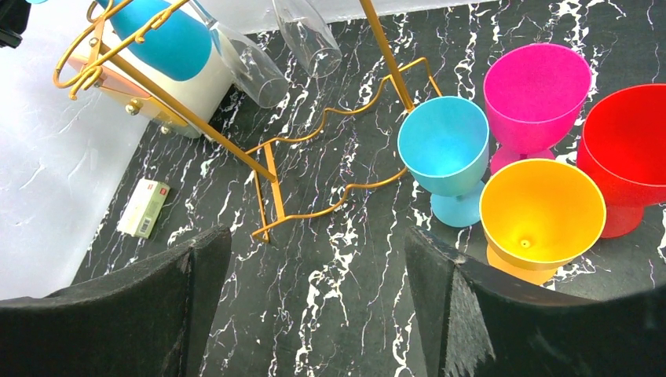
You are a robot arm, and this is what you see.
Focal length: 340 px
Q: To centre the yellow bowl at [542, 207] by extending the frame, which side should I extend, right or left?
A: Right
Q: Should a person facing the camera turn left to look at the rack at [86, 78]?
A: No
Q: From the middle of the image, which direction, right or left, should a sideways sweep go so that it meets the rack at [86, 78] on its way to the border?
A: Left
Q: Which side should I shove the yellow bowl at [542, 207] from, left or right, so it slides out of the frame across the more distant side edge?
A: Right
